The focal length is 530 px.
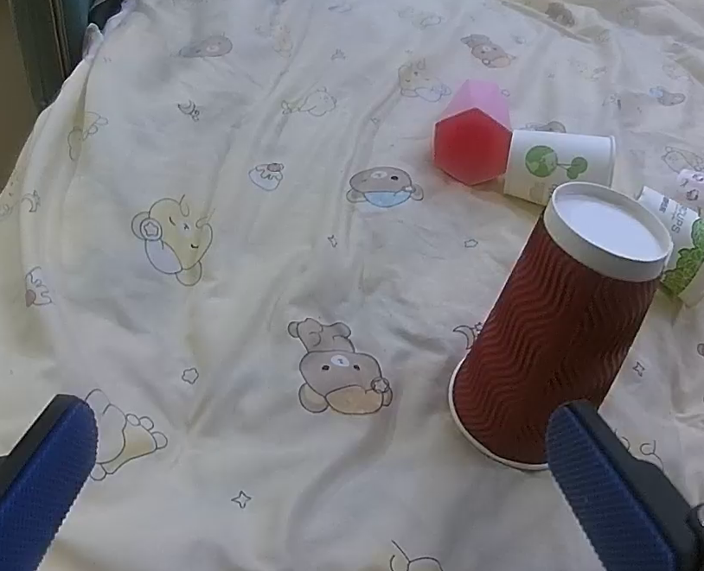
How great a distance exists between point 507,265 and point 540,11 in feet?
1.98

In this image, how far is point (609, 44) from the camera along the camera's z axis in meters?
0.61

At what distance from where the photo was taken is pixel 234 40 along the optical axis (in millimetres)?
460

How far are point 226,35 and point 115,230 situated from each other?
262mm

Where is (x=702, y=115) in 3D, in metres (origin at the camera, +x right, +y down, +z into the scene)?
(0.450, -0.206, 0.545)

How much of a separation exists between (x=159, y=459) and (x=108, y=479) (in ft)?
0.10

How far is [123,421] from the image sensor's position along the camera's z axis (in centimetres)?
23.3

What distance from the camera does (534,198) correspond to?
385 millimetres

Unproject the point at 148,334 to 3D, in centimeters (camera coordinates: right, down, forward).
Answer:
(-11.1, 2.8, 27.7)

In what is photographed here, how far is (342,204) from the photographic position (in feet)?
1.23

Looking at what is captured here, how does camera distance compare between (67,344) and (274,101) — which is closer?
(67,344)

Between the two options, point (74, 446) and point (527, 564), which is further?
point (527, 564)

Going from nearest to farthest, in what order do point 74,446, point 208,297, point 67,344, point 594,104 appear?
1. point 74,446
2. point 67,344
3. point 208,297
4. point 594,104

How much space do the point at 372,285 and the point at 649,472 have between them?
256mm

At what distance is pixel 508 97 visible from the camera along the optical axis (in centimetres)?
49.9

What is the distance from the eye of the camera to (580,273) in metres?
0.20

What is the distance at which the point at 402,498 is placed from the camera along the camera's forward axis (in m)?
0.23

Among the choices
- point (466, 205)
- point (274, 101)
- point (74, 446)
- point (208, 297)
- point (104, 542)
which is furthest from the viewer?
point (274, 101)

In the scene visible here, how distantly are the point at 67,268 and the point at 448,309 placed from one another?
229mm

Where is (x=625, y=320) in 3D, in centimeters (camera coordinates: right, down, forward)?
(11.5, 1.6, 20.2)

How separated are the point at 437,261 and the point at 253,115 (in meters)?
0.20

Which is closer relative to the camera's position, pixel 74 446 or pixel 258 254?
pixel 74 446

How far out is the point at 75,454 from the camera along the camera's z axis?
97mm
